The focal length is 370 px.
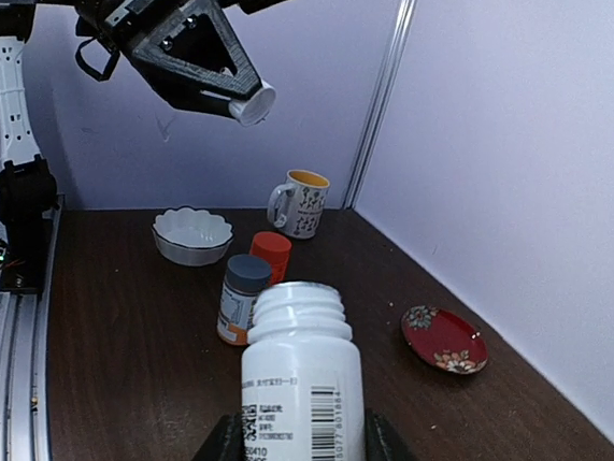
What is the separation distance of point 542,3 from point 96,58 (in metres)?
0.859

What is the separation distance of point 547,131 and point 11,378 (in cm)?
87.4

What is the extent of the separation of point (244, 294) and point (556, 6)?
0.748m

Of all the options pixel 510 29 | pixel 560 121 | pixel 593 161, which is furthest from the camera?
pixel 510 29

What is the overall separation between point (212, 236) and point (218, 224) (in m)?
0.027

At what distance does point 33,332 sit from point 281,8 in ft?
2.374

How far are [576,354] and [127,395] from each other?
0.680 m

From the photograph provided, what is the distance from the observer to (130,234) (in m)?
0.591

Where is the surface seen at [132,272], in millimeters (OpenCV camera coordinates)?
(-262, 63, 506)

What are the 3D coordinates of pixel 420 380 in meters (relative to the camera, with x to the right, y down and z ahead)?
(0.158, 0.207, 0.458)

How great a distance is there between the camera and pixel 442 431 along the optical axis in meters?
0.383

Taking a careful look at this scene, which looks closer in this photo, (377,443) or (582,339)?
(377,443)

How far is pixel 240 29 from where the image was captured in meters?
0.647

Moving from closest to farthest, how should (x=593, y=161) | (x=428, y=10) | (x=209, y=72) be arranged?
(x=209, y=72), (x=593, y=161), (x=428, y=10)

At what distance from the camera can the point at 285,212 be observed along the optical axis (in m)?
0.706

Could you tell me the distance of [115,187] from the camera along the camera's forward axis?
68.3cm

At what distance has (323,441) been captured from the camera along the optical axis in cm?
7.1

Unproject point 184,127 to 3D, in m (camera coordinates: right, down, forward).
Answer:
(-0.251, -0.213, 0.701)

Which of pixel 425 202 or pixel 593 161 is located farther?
pixel 425 202

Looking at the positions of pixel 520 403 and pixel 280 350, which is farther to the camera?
pixel 520 403

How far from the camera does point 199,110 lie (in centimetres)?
24.0

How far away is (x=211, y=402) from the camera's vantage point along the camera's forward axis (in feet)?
1.157

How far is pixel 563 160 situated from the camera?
529 mm
